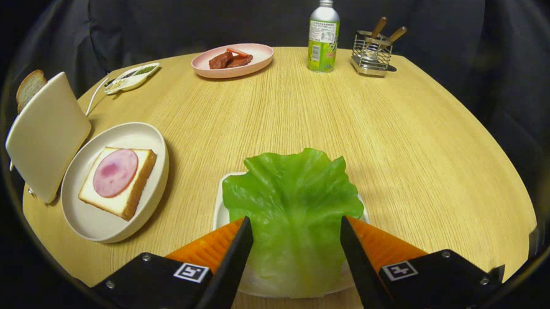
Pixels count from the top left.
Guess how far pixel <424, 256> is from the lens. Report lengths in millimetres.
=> 66 millimetres.
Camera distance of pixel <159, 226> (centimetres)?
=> 18 centimetres.
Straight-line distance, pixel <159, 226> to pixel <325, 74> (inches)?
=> 18 inches.
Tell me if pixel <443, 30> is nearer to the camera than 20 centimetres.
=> No.
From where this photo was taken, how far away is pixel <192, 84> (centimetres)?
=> 41 centimetres.
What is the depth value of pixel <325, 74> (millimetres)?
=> 417 millimetres.
